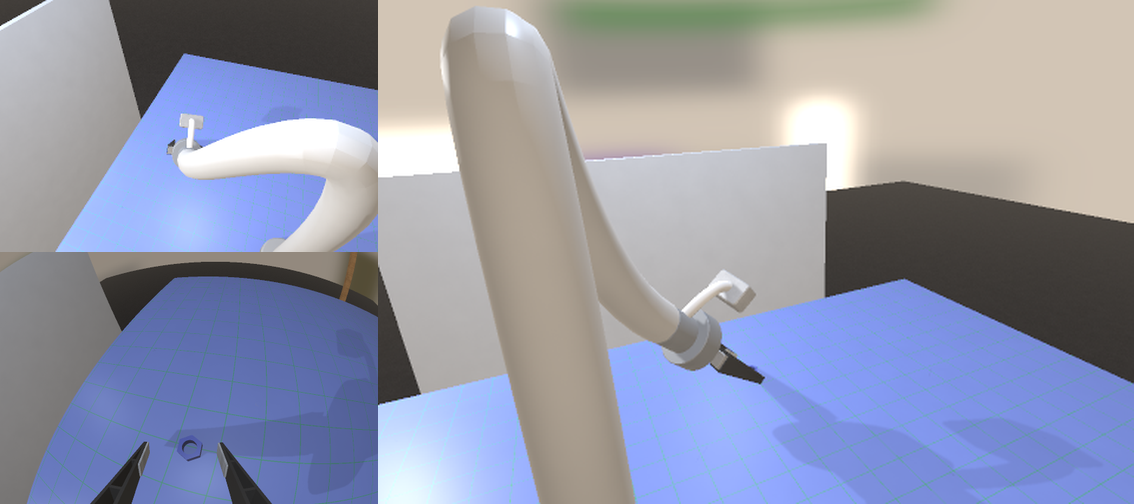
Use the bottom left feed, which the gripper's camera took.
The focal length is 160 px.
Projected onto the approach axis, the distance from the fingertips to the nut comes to 0.7 cm.
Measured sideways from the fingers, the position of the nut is 0.3 cm to the right.
